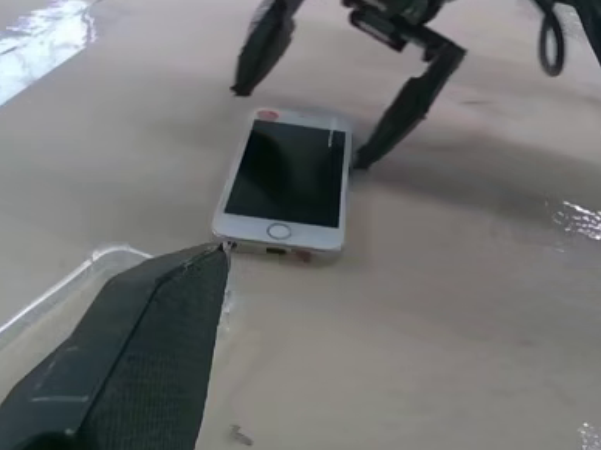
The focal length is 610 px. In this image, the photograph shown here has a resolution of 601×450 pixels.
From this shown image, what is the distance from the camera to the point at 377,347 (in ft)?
0.72

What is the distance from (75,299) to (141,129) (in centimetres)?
11.7

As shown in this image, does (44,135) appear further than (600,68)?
No

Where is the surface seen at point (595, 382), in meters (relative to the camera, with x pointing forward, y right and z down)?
(0.212, 0.109, 0.059)

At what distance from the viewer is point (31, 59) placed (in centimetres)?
36.6

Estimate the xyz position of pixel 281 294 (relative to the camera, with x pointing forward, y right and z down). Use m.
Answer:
(0.238, -0.007, 0.027)

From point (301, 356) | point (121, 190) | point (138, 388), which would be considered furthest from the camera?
point (121, 190)

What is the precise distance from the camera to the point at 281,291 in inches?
9.39

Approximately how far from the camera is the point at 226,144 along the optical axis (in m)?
0.31

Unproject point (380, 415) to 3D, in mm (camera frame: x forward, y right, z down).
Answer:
(197, 26, 62)

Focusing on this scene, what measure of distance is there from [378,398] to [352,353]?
0.069ft

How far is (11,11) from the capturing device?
41.1 cm

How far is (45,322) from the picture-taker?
21.6 cm

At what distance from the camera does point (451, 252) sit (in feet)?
0.87

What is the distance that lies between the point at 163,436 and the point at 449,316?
0.579 ft

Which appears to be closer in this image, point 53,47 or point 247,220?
point 247,220

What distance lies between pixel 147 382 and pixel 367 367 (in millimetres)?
150

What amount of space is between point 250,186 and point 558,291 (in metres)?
0.14

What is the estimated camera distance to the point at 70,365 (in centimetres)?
6.6

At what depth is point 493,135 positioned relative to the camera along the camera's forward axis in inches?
13.87

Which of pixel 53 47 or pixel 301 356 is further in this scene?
pixel 53 47

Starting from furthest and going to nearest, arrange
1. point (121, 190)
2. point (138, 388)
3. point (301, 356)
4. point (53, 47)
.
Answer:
1. point (53, 47)
2. point (121, 190)
3. point (301, 356)
4. point (138, 388)

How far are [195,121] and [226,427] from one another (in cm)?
18.1
